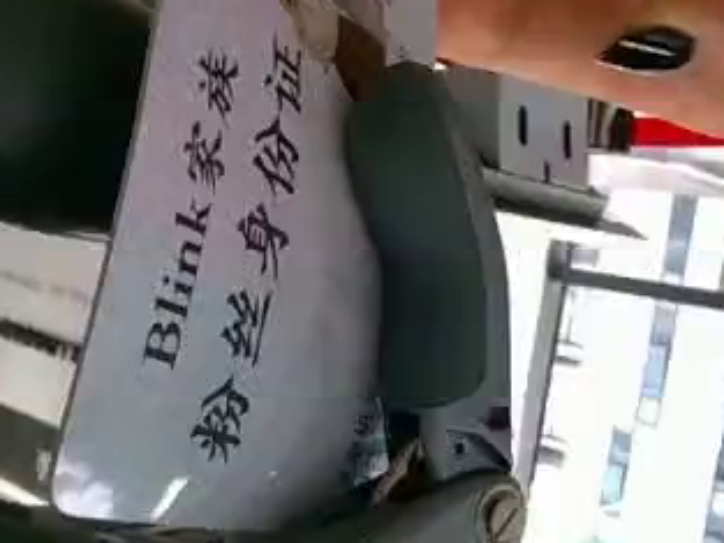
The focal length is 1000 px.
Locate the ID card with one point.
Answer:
(244, 264)

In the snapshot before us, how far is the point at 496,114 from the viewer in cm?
119.8

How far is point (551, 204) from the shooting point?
1274 mm

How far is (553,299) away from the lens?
13.498 feet

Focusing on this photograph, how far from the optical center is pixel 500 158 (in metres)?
1.194

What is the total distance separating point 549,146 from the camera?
1279 millimetres

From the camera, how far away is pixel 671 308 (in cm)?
384.8
